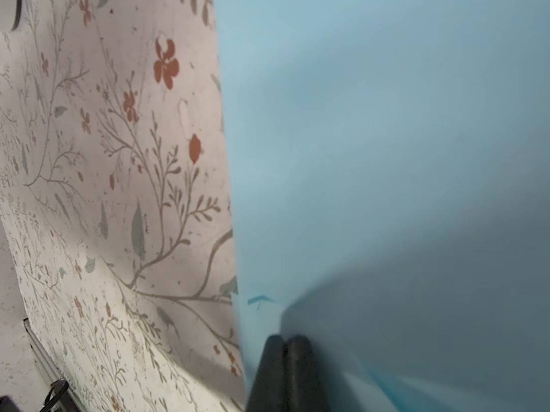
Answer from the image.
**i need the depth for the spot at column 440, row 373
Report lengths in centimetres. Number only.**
7.1

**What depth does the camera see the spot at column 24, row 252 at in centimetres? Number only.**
45.0

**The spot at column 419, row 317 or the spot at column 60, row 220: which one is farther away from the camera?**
spot at column 60, row 220

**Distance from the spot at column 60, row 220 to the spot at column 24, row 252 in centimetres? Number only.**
23.4

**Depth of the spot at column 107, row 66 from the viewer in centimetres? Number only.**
14.5

